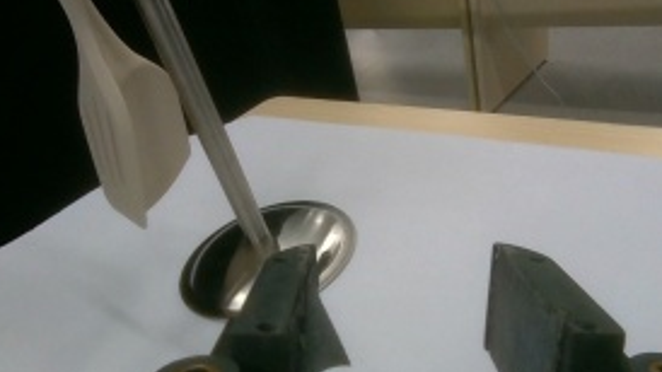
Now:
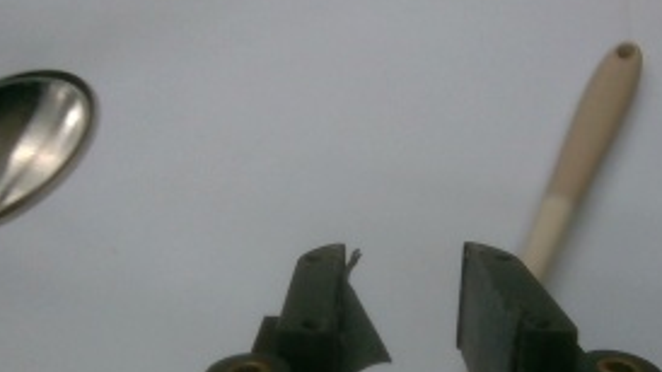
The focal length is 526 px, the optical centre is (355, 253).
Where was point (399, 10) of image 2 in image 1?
[642, 187]
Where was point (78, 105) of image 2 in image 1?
[338, 229]
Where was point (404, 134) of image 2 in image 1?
[654, 300]
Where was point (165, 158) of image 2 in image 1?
[411, 285]
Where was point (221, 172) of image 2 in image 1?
[464, 306]
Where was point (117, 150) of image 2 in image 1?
[368, 272]
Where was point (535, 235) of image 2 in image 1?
out of view
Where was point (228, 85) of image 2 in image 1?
[471, 232]
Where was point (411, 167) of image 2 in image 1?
out of view
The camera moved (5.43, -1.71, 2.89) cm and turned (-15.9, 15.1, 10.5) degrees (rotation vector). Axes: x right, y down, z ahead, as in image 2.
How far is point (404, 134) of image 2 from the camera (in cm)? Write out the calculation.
In image 1: (654, 300)
Lens distortion: small
Without the rotation = (654, 300) rotated by (15.9, -15.1, -10.5) degrees = (487, 116)
Disparity in x = 487 - 404 = 83 px
Pixels from centre = 487 - 355 = 132 px
Depth = (focal length * move right - pixels from centre * move ahead) / disparity = (526 * 5.43 - 132 * 2.89) / 83 = (2856.18 - 381.48) / 83 = 2474.7 / 83 = 29.8 cm
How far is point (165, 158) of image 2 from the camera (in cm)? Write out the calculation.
In image 1: (411, 285)
Lens distortion: small
Without the rotation = (411, 285) rotated by (15.9, -15.1, -10.5) degrees = (262, 139)
Disparity in x = 262 - 165 = 97 px
Pixels from centre = 262 - 355 = -93 px
Depth = (focal length * move right - pixels from centre * move ahead) / disparity = (526 * 5.43 - (-93) * 2.89) / 97 = (2856.18 - (-268.77)) / 97 = 3124.95 / 97 = 32.2 cm
